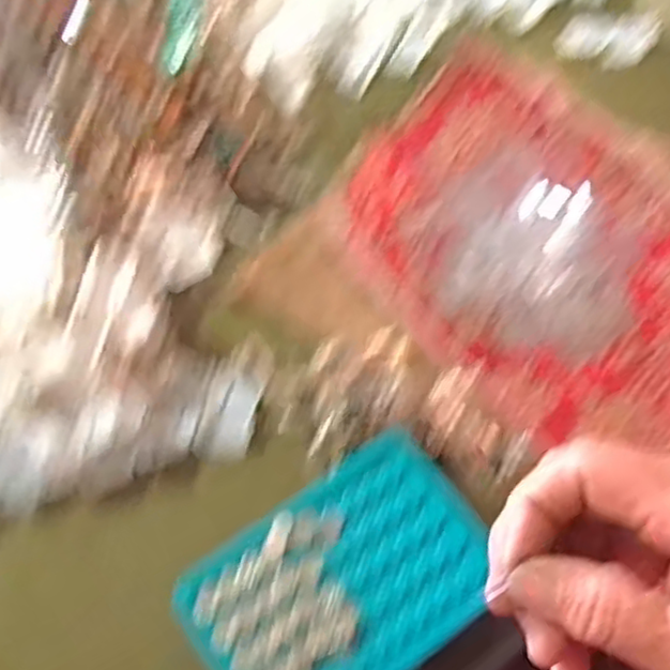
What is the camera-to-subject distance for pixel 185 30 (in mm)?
451

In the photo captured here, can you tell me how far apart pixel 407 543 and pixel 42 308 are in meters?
0.210

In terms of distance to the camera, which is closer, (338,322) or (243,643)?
(243,643)

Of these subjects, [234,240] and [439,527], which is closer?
[439,527]

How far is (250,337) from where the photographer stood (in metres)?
0.414

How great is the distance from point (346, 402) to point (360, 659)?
12.8 centimetres

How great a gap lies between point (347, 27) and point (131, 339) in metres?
0.258

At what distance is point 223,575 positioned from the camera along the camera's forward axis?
33.6 cm

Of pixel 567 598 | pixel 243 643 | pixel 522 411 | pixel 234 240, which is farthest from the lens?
pixel 234 240

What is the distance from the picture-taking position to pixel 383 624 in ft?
1.036

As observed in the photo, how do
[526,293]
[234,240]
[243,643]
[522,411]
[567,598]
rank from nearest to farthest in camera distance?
[567,598] < [243,643] < [522,411] < [526,293] < [234,240]

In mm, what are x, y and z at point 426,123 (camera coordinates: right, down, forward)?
(60, -129, 477)

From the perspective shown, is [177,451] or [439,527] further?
[177,451]

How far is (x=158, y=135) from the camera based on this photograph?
0.440 meters

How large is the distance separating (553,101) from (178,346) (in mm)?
269

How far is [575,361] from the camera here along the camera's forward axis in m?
0.377

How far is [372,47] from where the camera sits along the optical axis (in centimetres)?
50.6

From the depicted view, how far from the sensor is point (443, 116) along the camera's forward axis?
1.565 ft

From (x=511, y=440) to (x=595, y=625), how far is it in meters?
0.151

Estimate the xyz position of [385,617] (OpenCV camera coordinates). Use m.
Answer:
(0.023, 0.129, 0.317)

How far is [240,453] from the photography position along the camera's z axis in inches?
15.48

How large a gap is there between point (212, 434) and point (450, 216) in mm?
187

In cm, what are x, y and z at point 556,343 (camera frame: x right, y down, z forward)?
(12.0, 0.4, 38.5)
